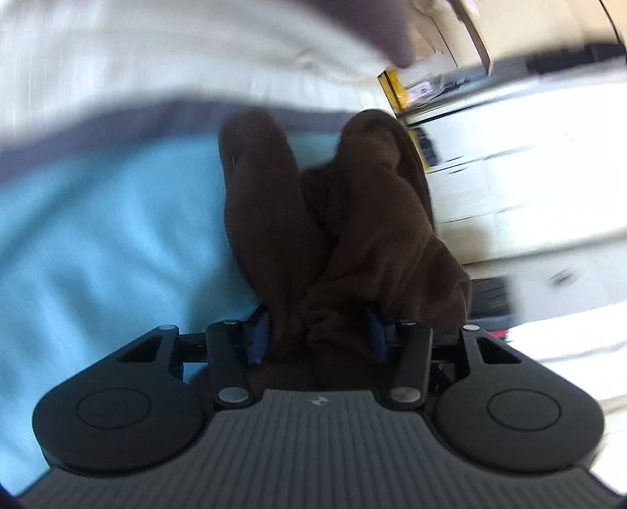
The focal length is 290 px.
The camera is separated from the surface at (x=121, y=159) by 0.09 metres.
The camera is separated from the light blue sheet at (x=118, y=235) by 0.09 metres.
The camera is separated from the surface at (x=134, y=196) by 0.10 metres.
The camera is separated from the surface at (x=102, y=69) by 0.08 metres.
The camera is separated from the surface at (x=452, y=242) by 1.72 metres.
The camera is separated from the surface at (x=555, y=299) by 1.09 metres.
